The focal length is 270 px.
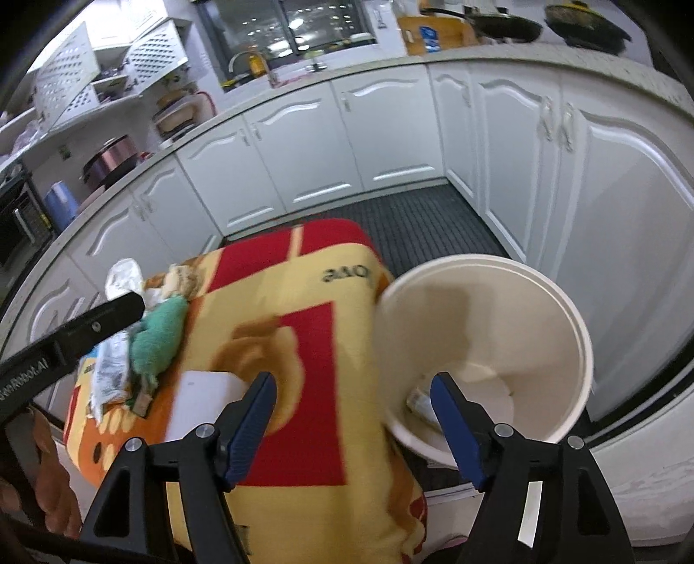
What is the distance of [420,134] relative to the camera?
1122 millimetres

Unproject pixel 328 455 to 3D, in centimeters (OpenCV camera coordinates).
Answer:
(-1.4, 9.8, 16.0)

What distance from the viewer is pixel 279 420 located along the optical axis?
0.186 m

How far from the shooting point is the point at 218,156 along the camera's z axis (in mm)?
1141

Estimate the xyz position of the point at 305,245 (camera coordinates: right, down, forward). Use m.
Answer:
(-0.054, -0.078, 0.323)

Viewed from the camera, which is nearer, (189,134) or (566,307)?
(566,307)

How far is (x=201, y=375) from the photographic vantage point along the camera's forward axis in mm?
194

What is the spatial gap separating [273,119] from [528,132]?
43.77 inches

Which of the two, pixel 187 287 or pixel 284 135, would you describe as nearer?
pixel 187 287

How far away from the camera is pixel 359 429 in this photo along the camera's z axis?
171 millimetres

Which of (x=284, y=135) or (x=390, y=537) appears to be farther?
(x=284, y=135)

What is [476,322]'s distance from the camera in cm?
39.3

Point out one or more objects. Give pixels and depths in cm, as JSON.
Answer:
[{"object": "white bin", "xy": [564, 329], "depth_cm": 24.9}]

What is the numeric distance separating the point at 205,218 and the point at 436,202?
4.254ft

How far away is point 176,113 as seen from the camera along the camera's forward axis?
44.10 inches

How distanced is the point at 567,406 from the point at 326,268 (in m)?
0.298

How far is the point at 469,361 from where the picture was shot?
46.0 centimetres

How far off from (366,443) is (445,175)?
1.485 metres
